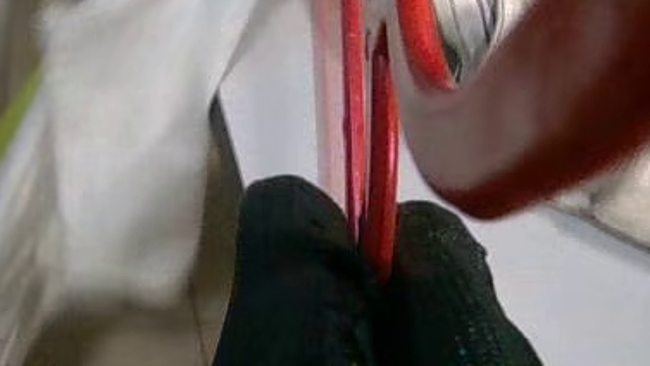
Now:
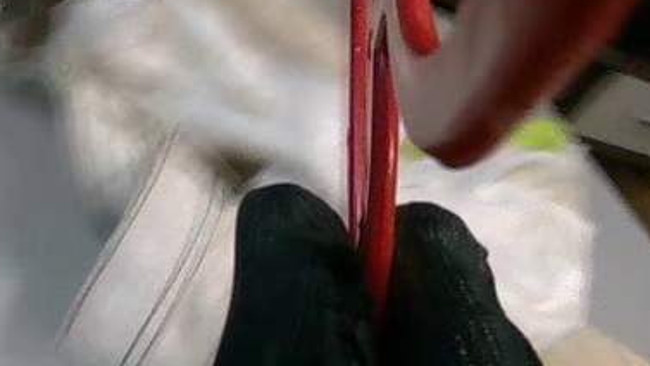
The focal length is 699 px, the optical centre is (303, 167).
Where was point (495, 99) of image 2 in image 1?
on the gripper
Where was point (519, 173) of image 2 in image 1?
out of view
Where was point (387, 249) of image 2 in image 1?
on the gripper
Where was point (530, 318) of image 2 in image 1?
out of view
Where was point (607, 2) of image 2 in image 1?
on the gripper
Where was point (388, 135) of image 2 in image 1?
on the gripper
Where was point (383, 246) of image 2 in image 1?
on the gripper
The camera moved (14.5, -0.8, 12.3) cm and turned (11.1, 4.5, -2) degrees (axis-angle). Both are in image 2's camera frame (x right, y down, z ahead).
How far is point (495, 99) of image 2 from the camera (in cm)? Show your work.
In image 1: it moves with the camera, so can't triangulate
Estimated depth ≈ 6.7 cm
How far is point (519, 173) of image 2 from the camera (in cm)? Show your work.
In image 1: out of view, so can't triangulate
Estimated depth ≈ 39.9 cm
